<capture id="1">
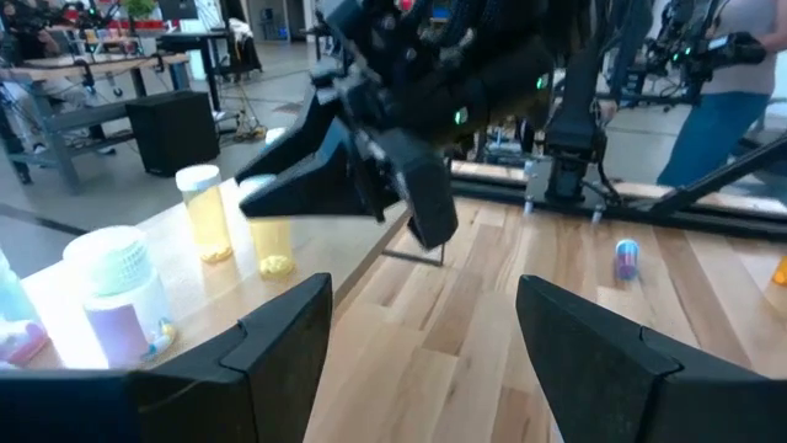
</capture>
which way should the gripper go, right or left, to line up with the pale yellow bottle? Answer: left
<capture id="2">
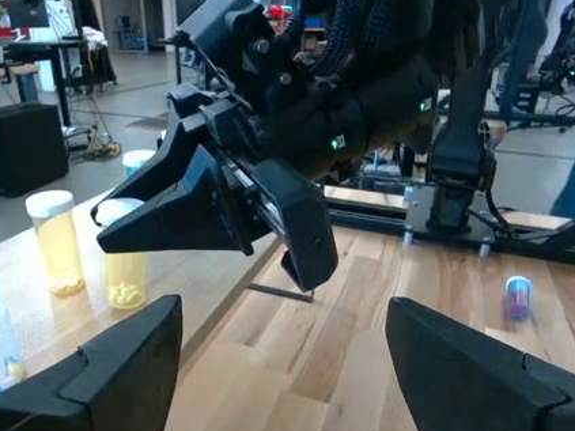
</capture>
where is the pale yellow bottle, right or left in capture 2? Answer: left
